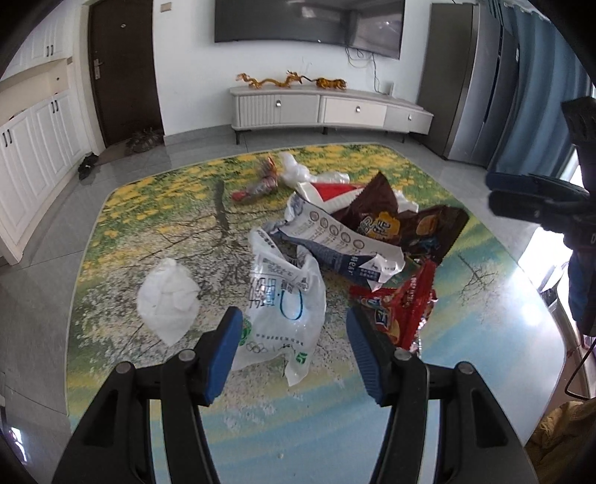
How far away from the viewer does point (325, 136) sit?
171.5cm

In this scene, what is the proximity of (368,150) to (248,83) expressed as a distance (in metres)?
1.506

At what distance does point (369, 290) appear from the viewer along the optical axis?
0.181 meters

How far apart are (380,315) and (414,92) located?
101.18 inches

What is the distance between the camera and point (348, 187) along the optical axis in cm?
25.7

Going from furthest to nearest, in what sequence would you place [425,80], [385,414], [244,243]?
[425,80] > [244,243] > [385,414]

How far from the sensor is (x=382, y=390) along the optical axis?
0.063 m

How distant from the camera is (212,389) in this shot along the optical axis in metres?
0.065

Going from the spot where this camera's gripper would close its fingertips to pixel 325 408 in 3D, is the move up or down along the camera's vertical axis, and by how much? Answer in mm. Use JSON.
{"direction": "down", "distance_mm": 77}

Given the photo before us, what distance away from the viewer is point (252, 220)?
10.33 inches

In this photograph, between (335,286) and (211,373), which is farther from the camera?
(335,286)

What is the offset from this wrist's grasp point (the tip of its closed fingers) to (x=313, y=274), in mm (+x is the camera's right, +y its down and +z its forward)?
(14, -17, 43)

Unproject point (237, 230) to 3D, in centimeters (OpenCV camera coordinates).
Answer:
(-6.4, -2.3, 25.0)

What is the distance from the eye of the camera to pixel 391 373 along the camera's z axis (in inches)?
2.69

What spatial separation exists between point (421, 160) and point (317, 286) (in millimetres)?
1956

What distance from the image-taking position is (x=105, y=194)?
1.115m

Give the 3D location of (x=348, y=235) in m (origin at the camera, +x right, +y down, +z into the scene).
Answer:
(0.049, -0.014, 0.204)

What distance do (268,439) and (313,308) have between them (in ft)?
0.347

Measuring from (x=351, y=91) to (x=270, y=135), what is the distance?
2.587 ft

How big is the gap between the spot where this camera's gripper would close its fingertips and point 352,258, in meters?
0.071

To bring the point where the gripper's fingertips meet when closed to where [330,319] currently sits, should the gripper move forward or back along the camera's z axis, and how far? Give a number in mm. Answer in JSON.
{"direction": "forward", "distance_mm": 54}

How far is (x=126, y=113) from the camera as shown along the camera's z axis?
160.8cm

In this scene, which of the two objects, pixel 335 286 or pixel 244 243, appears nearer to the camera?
pixel 335 286

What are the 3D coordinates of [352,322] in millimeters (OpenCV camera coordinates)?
(28, 35, 107)

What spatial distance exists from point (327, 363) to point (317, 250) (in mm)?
93

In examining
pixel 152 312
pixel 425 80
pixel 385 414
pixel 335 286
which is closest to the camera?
pixel 385 414

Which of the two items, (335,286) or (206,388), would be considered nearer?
(206,388)
